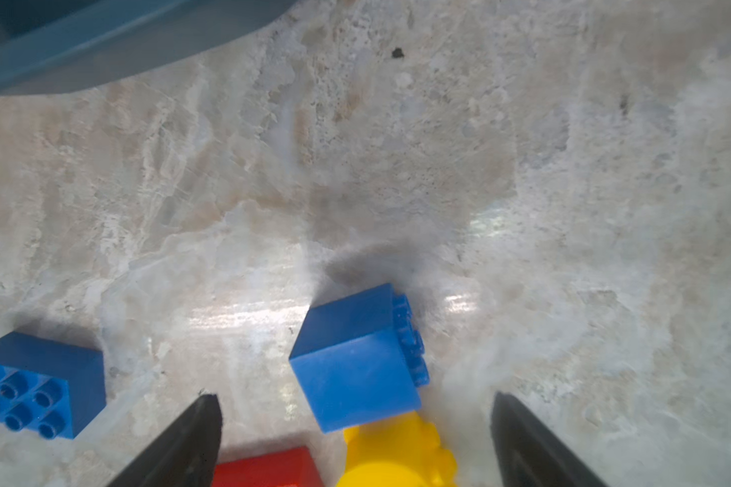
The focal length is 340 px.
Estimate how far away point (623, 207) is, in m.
0.123
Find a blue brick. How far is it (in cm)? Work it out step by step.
Position in the image: (356, 362)
Opposite edges: (298, 380), (421, 340)
Size in pixels = sqrt((421 - 298)^2 + (380 - 340)^2) = 129 px
True size ≈ 4.6 cm
Depth = focal length * true size / size in pixels = 340 * 4.6 / 129 = 12.1 cm
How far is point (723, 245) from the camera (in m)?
0.123
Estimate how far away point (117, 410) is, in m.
0.173
